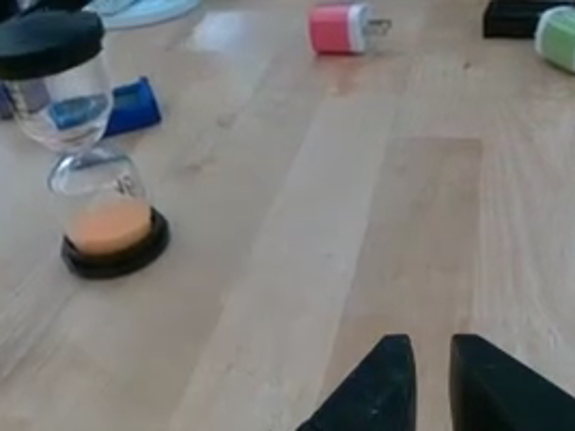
less depth (the black block at (528, 14) vs pixel (274, 300)):
pixel (274, 300)
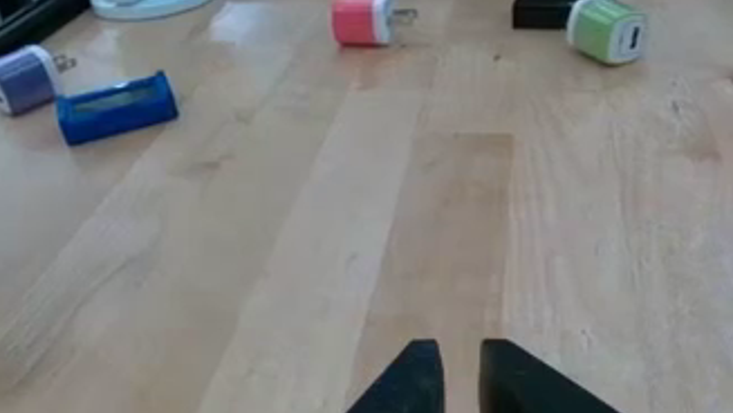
less depth (pixel (104, 77) vs pixel (173, 122)):
pixel (173, 122)
